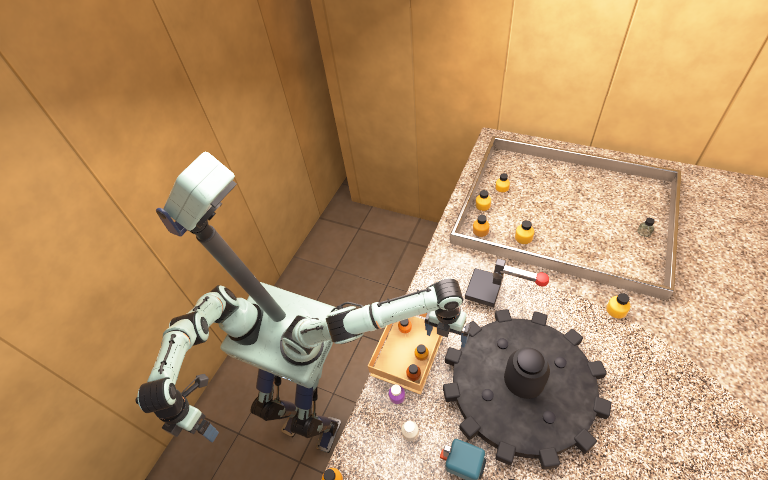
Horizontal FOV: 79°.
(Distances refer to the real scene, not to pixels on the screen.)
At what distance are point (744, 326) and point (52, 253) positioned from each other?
90.88 inches

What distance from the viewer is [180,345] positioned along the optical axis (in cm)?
118.6

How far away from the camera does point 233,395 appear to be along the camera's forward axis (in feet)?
8.15

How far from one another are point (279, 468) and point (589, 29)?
236.8 cm

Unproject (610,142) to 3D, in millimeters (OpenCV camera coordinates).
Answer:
(1060, -456, 2183)

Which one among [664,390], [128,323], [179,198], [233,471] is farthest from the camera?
[233,471]

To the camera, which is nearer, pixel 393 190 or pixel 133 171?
pixel 133 171

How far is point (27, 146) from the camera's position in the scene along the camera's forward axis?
1388 mm

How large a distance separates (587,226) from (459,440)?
103.1 centimetres

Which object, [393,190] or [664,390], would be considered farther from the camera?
[393,190]

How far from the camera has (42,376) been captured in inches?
63.83

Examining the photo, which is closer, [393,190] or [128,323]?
[128,323]

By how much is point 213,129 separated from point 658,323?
1.93 m

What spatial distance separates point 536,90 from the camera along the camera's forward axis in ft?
7.01

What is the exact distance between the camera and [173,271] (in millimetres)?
2078

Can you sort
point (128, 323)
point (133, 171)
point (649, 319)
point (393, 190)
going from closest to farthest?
point (649, 319) → point (133, 171) → point (128, 323) → point (393, 190)

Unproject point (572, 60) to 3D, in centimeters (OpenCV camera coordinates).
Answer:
(79.7, -75.9, 197.1)

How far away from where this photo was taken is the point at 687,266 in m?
1.72

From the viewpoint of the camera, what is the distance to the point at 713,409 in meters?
1.40

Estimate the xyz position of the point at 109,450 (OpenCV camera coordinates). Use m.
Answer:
(-1.176, 0.902, 1.997)

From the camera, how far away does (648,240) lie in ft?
5.93

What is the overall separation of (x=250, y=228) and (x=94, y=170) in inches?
38.73

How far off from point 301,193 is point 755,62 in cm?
228.0
